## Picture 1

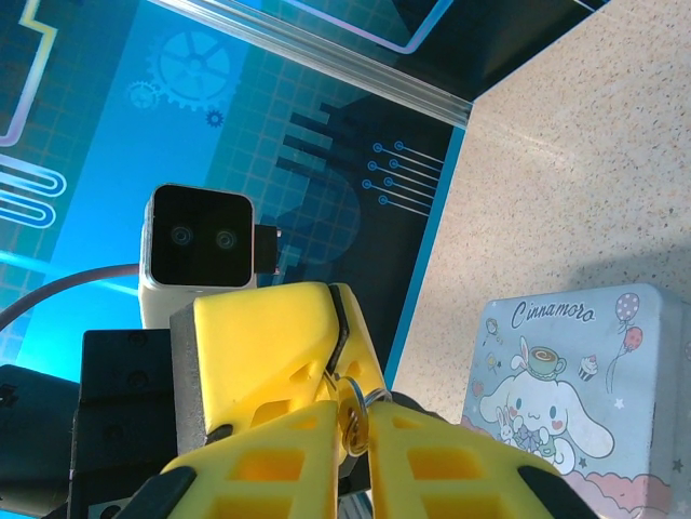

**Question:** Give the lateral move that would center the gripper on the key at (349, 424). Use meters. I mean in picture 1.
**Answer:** 0.001 m left.

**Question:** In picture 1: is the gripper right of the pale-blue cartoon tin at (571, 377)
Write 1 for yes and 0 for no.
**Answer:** 0

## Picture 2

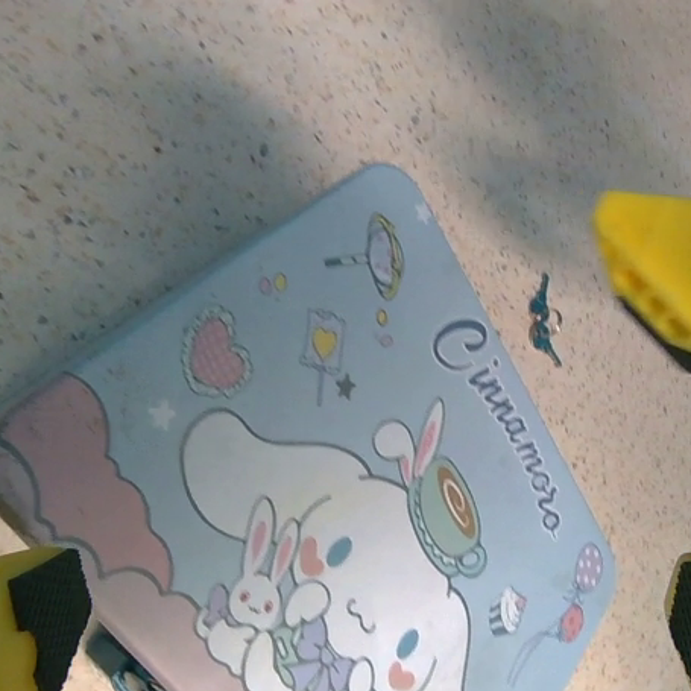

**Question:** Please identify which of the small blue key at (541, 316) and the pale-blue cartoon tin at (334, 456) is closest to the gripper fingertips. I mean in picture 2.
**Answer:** The pale-blue cartoon tin.

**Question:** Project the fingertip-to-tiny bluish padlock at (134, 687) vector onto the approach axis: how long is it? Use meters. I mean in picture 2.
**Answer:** 0.042 m.

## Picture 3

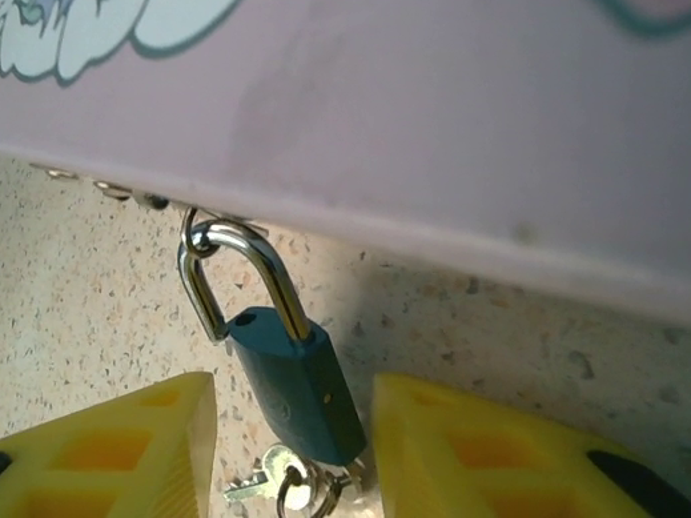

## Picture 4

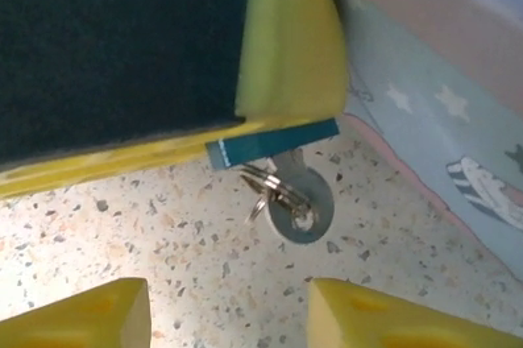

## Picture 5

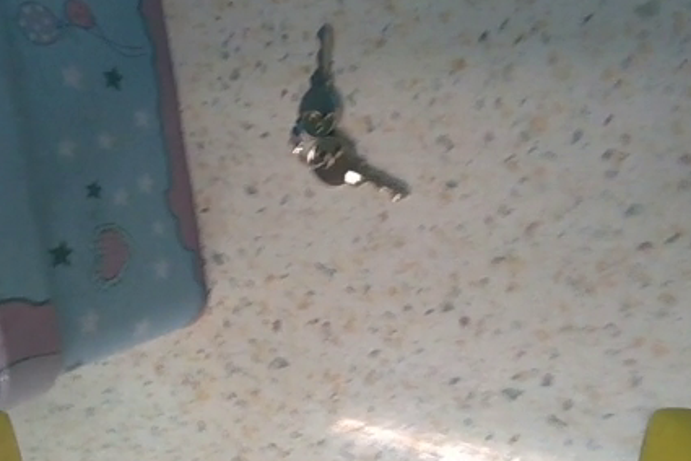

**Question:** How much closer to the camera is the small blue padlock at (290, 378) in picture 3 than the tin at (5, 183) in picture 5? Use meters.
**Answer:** 0.061 m.

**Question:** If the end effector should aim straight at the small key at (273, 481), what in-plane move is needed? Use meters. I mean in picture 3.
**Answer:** 0.004 m left, 0.034 m down.

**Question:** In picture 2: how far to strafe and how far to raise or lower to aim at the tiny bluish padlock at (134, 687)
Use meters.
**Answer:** 0.070 m left, 0.091 m down.

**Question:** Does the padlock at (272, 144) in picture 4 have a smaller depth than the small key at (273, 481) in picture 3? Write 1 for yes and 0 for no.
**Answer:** 1

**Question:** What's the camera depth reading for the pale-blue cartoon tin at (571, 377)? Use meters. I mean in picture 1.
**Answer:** 0.269 m.

